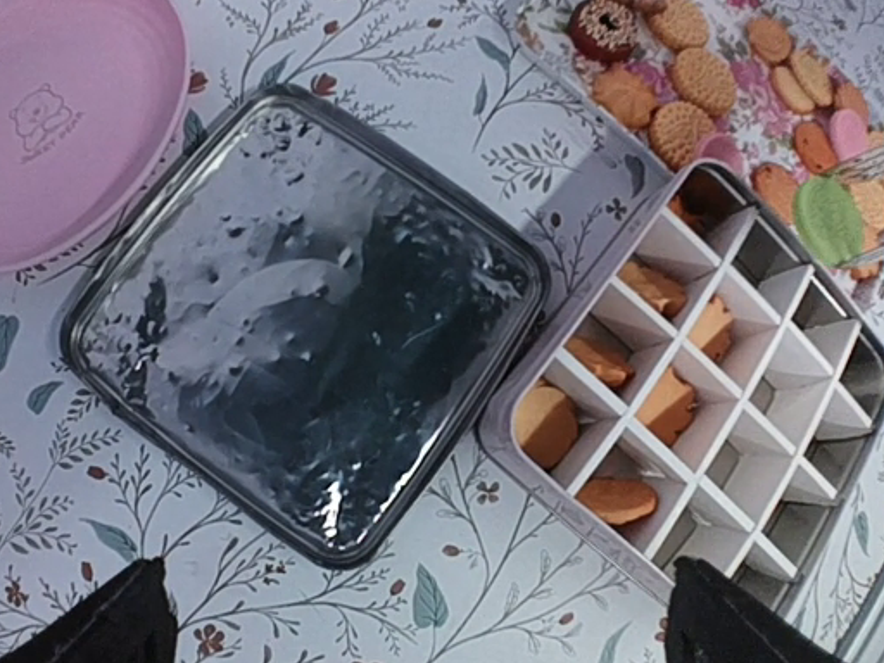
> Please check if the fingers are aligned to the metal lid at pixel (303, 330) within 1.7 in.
No
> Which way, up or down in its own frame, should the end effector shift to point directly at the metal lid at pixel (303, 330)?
Down.
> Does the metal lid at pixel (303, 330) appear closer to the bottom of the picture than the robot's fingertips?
No.
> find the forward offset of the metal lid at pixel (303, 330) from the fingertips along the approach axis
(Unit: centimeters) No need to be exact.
18 cm.
